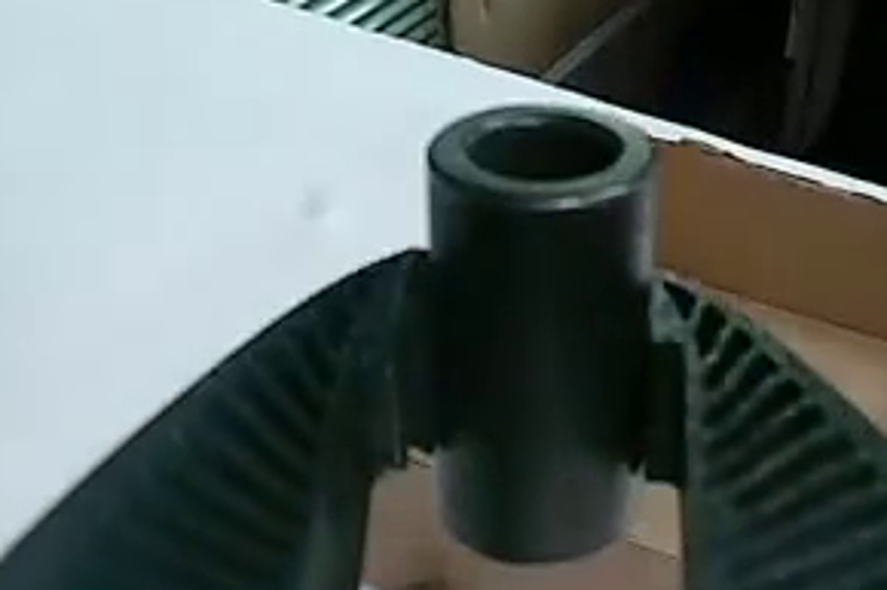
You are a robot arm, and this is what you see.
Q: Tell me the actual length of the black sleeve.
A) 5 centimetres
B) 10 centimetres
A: A
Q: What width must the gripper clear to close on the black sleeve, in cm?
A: 2 centimetres
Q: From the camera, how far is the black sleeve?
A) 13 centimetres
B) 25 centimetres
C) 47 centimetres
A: A
